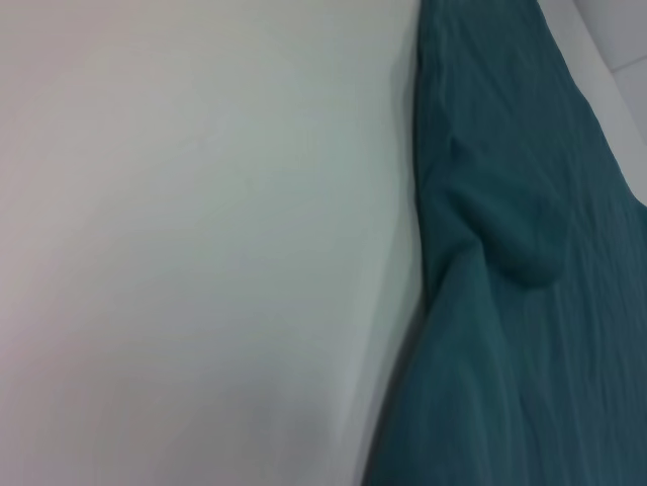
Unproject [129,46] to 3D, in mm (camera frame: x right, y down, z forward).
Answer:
(-54, -58, 179)

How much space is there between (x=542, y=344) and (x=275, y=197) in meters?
0.229

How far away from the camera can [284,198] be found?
0.706 feet

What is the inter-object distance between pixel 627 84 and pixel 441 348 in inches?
37.57

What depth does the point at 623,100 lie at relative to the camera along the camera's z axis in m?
1.032

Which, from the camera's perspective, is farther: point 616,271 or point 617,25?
point 617,25

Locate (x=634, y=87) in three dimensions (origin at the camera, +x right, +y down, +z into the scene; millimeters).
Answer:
(521, -261, 1019)

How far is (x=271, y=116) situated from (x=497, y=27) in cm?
36.2

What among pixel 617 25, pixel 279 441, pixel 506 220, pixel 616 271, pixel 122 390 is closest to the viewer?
pixel 122 390

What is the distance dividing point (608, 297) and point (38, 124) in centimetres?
50.5

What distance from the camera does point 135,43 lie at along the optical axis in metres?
0.181

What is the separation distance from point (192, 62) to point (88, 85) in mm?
45

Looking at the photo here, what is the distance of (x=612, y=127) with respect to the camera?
86.2 centimetres

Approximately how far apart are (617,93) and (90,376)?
105.3 cm

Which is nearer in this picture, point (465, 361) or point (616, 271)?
point (465, 361)

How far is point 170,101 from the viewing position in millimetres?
185

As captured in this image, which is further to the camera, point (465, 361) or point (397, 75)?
point (397, 75)

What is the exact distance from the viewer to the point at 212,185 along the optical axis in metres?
0.188

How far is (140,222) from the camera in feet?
0.532

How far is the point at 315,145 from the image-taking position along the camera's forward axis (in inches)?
9.55

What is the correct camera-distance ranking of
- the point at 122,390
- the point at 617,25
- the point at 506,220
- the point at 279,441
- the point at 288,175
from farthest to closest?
the point at 617,25, the point at 506,220, the point at 288,175, the point at 279,441, the point at 122,390

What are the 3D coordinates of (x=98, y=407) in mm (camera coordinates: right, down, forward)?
(-48, 35, 137)

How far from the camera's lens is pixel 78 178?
15.1 cm
